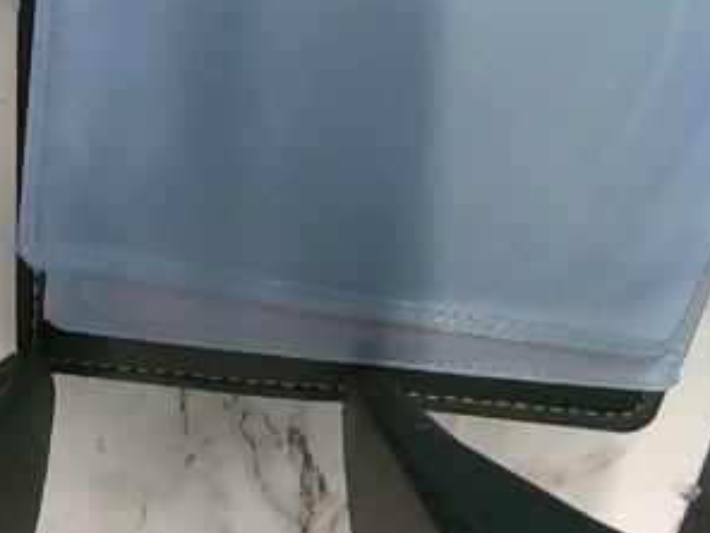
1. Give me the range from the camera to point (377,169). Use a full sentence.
Relative to the camera, point (377,169) sits at a depth of 0.126 m.
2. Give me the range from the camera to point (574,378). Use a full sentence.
Relative to the camera, point (574,378) sits at a depth of 0.144 m.
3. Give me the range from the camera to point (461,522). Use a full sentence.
Relative to the camera, point (461,522) sits at a depth of 0.086 m.
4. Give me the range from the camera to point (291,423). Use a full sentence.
Relative to the camera, point (291,423) sits at a depth of 0.160 m.
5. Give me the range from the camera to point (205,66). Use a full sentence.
Relative to the camera, point (205,66) sits at a depth of 0.118 m.
